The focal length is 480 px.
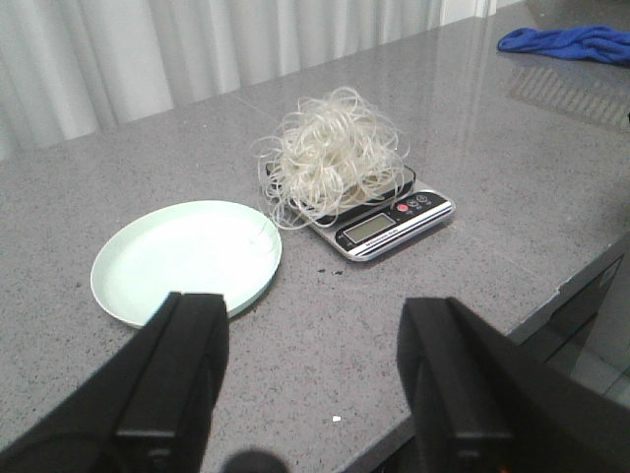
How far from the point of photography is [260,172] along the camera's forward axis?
636mm

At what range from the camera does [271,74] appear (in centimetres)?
92.9

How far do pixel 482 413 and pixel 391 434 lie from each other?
0.964 ft

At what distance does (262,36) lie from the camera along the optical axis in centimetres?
88.4

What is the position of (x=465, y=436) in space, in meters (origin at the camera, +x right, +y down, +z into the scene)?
(0.024, 0.035, 0.077)

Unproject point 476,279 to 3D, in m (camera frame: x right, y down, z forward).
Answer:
(0.153, 0.062, 0.462)

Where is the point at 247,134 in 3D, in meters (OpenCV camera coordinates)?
(-0.104, -0.122, 0.734)

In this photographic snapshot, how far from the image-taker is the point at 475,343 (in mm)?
92

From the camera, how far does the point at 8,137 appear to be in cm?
71.9

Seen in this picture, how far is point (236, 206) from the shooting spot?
0.540m

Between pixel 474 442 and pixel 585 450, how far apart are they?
18 mm

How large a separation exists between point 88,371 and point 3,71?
502mm

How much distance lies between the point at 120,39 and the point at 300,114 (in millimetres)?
370

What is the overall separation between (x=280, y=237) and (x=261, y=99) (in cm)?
42.6

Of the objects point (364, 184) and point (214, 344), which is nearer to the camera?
point (214, 344)

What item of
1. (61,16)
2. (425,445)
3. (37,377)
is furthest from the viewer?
(61,16)

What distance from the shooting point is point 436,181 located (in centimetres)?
60.3

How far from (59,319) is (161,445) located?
0.432 metres

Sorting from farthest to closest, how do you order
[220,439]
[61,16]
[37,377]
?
[61,16], [37,377], [220,439]

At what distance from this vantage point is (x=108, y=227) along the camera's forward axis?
557 millimetres

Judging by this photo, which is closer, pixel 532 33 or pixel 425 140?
pixel 425 140

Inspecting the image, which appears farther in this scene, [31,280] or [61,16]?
[61,16]

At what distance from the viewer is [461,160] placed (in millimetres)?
641
